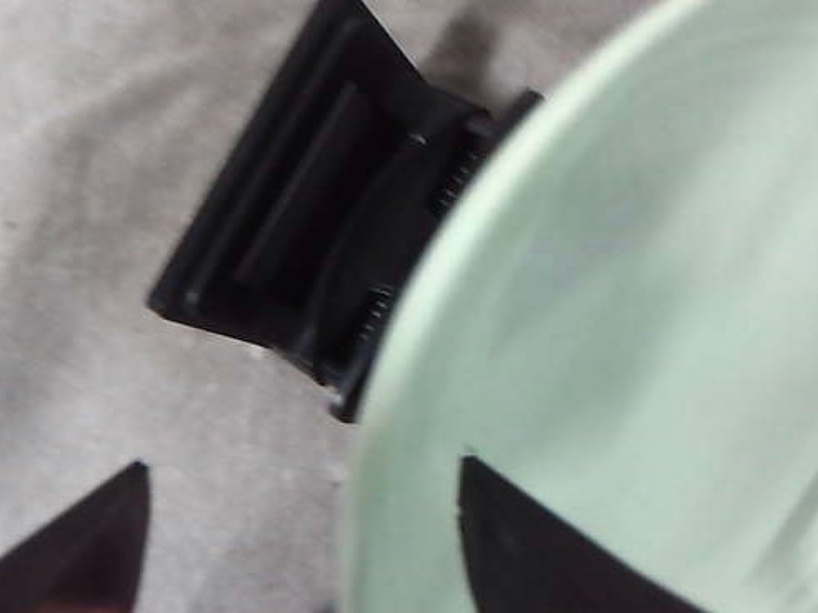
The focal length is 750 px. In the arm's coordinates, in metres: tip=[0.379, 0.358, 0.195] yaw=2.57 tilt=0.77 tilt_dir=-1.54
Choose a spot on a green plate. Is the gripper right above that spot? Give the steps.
Green plate: pixel (620, 325)
Going straight down, the gripper lands at: (521, 490)
Gap right in the picture ≈ 0.045 m
Gap up in the picture ≈ 0.033 m
Picture right, in the arm's axes = (cos(yaw), sin(yaw)) = (cos(2.57), sin(2.57)) = (-0.841, 0.541)
Picture up, in the arm's axes = (-sin(yaw), cos(yaw)) = (-0.541, -0.841)
Move = gap right × picture right + gap up × picture up = 0.045 × (-0.841, 0.541) + 0.033 × (-0.541, -0.841) = (-0.056, -0.003) m
Goal = tip + move = (0.379, 0.358) + (-0.056, -0.003) = (0.323, 0.355) m
Distance to move = √((-0.056)² + (-0.003)²) = 0.056 m
Lined up (within 0.02 m)? 0.056 ≥ 0.02, so no
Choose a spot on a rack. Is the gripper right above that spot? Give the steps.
Rack: pixel (304, 225)
Going straight down, the gripper lands at: (521, 490)
Gap right in the picture ≈ -0.056 m
Gap up in the picture ≈ 0.087 m
Picture right, in the arm's axes = (cos(yaw), sin(yaw)) = (cos(2.57), sin(2.57)) = (-0.841, 0.541)
Picture up, in the arm's axes = (-sin(yaw), cos(yaw)) = (-0.541, -0.841)
Move = gap right × picture right + gap up × picture up = -0.056 × (-0.841, 0.541) + 0.087 × (-0.541, -0.841) = (0.000, -0.103) m
Goal = tip + move = (0.379, 0.358) + (0.000, -0.103) = (0.379, 0.255) m
Distance to move = √(0.000² + (-0.103)²) = 0.103 m
Lined up (within 0.02 m)? 0.103 ≥ 0.02, so no
